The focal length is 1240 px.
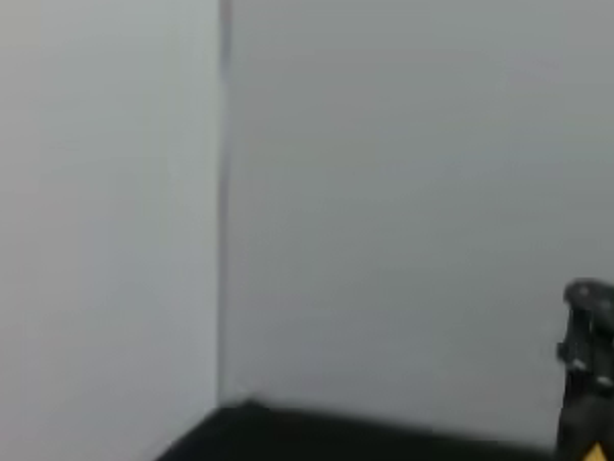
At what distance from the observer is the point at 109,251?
82.8cm

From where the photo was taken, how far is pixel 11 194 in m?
0.723

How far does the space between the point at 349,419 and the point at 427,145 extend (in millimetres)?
218

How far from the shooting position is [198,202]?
3.084 feet

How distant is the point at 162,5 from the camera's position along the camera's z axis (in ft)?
2.823

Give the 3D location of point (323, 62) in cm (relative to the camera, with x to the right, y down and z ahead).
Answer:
(1.3, -13.0, 95.0)

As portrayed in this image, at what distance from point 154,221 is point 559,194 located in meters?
0.307

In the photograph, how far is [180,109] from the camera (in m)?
0.901

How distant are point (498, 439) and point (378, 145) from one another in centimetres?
24.2

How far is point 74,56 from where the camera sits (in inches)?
30.32

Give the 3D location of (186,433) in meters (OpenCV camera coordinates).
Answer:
(-0.090, 0.152, 0.943)

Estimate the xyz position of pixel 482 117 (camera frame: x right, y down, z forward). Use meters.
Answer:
(0.133, -0.086, 0.941)

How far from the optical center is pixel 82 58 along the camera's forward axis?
2.551 ft

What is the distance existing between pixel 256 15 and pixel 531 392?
14.31 inches

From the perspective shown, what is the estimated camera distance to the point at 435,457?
91.8 centimetres

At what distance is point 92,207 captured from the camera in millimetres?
804

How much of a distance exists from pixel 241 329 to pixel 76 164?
27.6 cm

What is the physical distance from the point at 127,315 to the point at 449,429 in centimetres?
29.4
